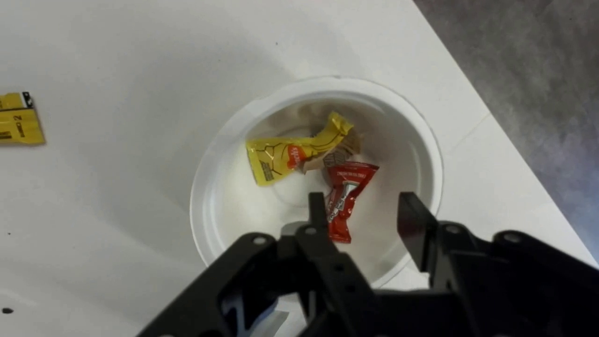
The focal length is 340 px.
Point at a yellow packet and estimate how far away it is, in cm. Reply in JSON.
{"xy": [277, 153], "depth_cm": 22.5}
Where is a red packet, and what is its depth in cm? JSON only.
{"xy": [350, 174], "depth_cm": 23.9}
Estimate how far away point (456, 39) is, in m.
1.188
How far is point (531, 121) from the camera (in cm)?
137.2
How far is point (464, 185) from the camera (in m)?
0.284
